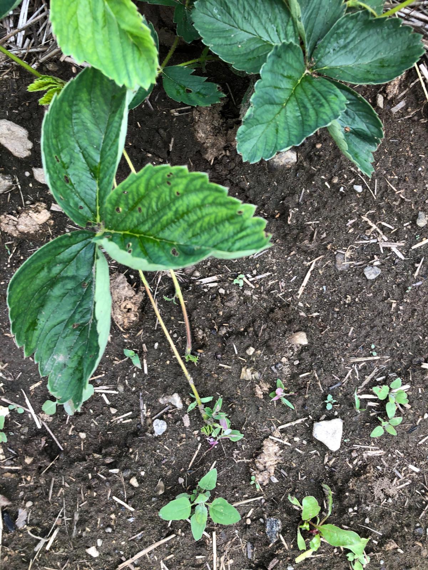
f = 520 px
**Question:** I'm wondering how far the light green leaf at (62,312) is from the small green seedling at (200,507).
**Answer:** roughly 14.0 centimeters

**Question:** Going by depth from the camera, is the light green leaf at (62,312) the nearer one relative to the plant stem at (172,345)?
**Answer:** yep

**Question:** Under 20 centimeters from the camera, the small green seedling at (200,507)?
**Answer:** nope

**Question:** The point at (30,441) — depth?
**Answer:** roughly 28.4 centimeters

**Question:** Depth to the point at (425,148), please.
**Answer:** roughly 28.9 centimeters

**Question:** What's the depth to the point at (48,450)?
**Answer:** roughly 28.5 centimeters

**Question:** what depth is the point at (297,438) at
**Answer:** roughly 29.6 centimeters

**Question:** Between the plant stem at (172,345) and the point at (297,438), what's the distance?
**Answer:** roughly 9.0 centimeters

